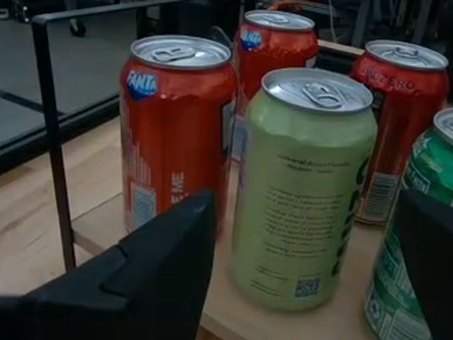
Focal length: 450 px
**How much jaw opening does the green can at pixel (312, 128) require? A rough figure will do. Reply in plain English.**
6cm wide.

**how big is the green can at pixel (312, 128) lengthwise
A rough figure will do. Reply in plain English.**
Roughly 13cm.

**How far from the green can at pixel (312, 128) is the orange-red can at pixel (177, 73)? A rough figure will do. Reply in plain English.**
Straight line: 8cm.

